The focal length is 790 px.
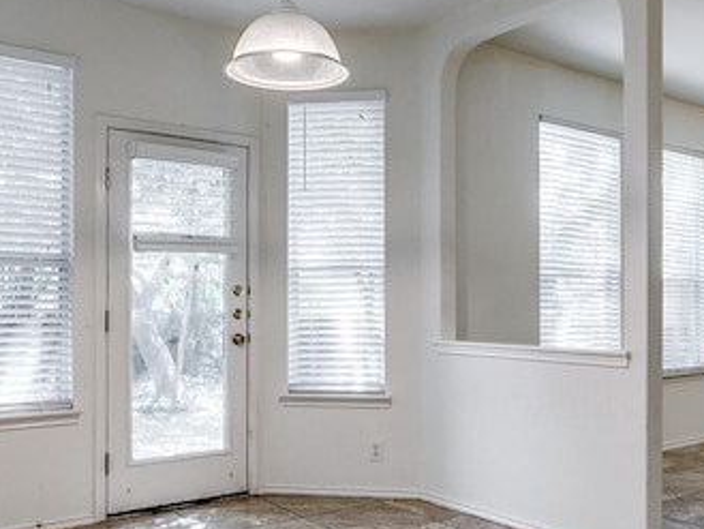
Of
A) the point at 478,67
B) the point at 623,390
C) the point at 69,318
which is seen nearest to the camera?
the point at 623,390

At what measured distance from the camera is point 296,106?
4.89 meters

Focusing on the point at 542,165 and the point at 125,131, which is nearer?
the point at 125,131

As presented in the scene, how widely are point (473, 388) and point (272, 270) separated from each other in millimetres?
1420

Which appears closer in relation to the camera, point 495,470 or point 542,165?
point 495,470

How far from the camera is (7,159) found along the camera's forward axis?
160 inches

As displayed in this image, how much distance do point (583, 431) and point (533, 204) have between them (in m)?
2.01

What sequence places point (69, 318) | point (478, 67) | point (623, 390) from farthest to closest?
point (478, 67)
point (69, 318)
point (623, 390)

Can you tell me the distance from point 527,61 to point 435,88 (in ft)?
3.32

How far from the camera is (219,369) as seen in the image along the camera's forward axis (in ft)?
15.5

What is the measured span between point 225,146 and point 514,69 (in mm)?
2016

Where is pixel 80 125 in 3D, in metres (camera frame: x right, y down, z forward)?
(-1.44, -0.74, 4.29)

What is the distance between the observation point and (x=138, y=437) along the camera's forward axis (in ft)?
14.7

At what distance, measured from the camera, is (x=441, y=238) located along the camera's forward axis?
463cm

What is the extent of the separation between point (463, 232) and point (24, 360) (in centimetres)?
262

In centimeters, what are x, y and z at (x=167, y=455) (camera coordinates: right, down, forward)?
(-105, 110, 457)

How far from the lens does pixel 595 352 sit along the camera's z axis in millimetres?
3679

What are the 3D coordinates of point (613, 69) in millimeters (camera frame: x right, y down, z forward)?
(1890, -1406, 5616)

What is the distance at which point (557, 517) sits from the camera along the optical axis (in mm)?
3890

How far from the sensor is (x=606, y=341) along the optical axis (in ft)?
18.9

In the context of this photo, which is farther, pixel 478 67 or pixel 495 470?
pixel 478 67

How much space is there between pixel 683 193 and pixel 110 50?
15.3 ft

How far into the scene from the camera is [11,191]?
13.4 ft
